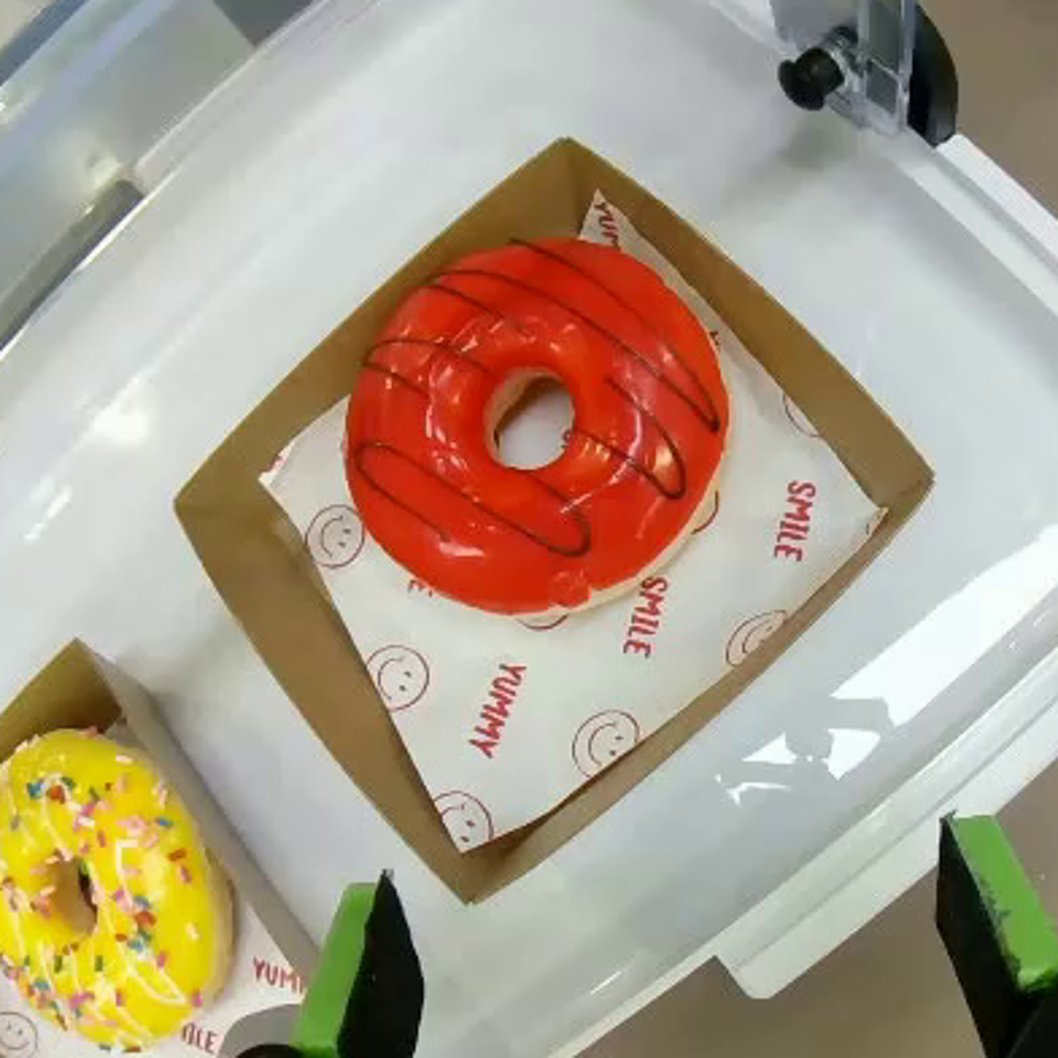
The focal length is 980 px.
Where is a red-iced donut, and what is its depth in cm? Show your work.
Pixel: (506, 538)
Edge pixels: (402, 562), (671, 293)
Apparent span = sqrt((671 - 402)**2 + (562 - 293)**2) = 380 px
Real span ~ 8.9 cm
Distance from the camera = focal length * real span / apparent span = 980 * 8.9 / 380 = 23.0 cm
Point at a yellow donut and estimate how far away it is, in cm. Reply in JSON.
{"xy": [103, 902], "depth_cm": 22.1}
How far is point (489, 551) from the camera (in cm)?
21.9
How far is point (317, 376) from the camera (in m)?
0.248
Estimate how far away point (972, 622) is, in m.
0.230
